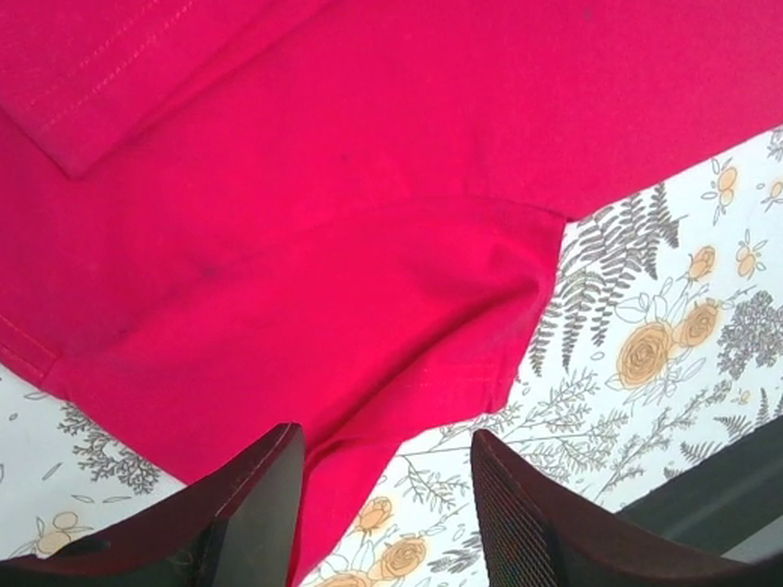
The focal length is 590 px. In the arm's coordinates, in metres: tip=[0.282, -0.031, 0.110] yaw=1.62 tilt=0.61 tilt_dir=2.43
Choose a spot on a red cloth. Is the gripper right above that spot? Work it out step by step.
Red cloth: pixel (324, 196)
Where the gripper would land: (278, 317)
Gap right in the picture ≈ 0.019 m
Gap up in the picture ≈ 0.044 m
Picture right, in the arm's axes = (cos(yaw), sin(yaw)) = (cos(1.62), sin(1.62)) = (-0.049, 0.999)
Picture up, in the arm's axes = (-sin(yaw), cos(yaw)) = (-0.999, -0.049)
Move = gap right × picture right + gap up × picture up = 0.019 × (-0.049, 0.999) + 0.044 × (-0.999, -0.049) = (-0.045, 0.017) m
New position = tip + move = (0.282, -0.031) + (-0.045, 0.017) = (0.237, -0.014) m
Length of the move = √((-0.045)² + 0.017²) = 0.048 m
Lined up (within 0.02 m)? 0.048 ≥ 0.02, so no
